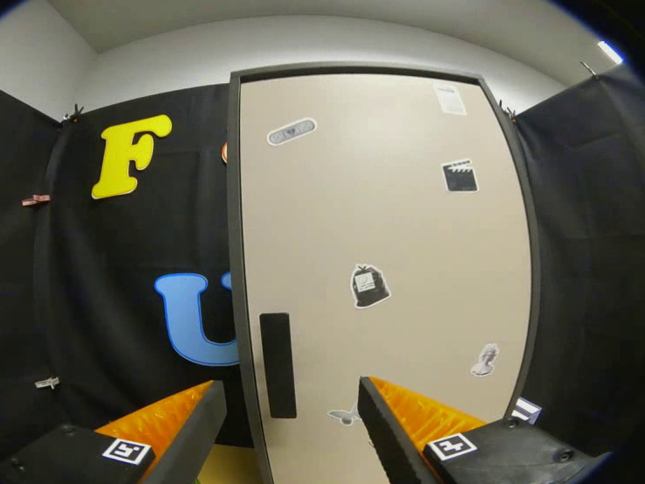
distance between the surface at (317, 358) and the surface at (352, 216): 7 inches.
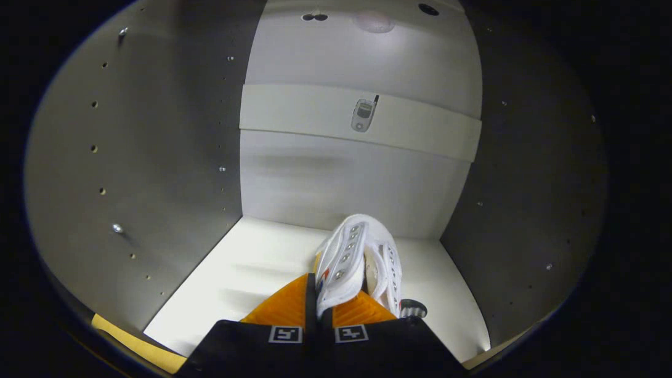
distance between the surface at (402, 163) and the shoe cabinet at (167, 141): 10 inches.
